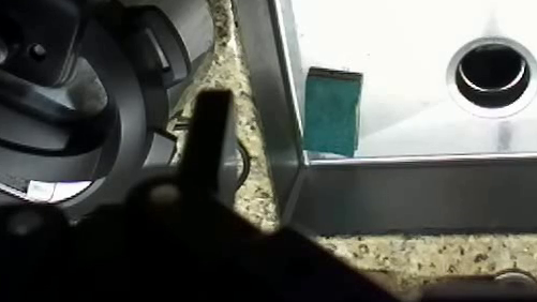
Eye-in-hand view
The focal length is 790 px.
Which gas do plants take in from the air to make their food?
Carbon dioxide
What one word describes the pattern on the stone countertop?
Speckled
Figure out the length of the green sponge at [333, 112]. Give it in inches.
4.5 inches
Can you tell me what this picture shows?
It looks down on a metal sink with a green sponge in it, set in a stone counter, with a black appliance-like object and dark gripper parts on the left.
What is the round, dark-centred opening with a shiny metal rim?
A sink drain
